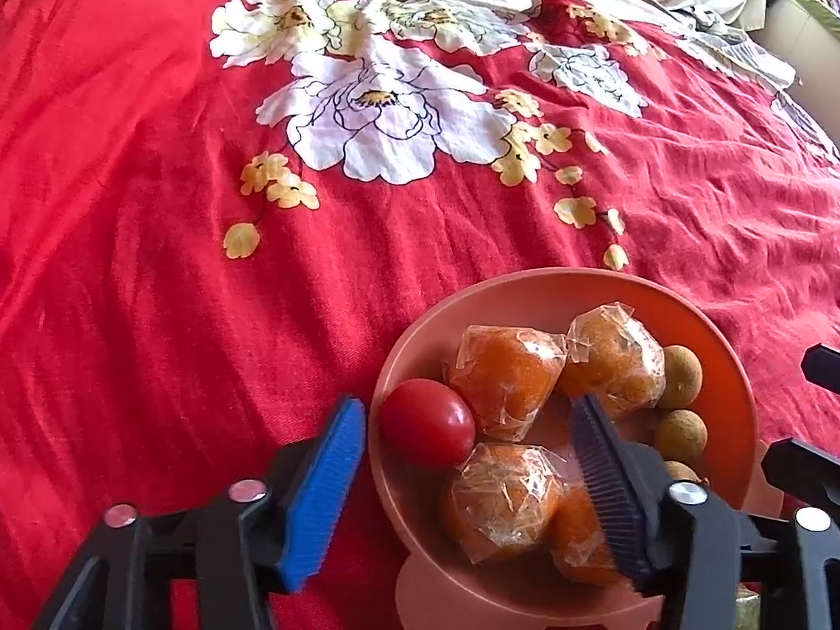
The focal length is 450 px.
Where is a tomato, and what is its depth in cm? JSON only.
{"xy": [428, 423], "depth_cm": 13.1}
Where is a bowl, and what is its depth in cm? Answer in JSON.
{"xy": [724, 355], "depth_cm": 17.6}
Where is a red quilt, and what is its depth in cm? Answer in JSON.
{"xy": [98, 265], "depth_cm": 15.2}
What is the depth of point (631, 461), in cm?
8.5
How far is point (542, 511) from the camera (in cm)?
12.4
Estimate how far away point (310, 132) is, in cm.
21.8
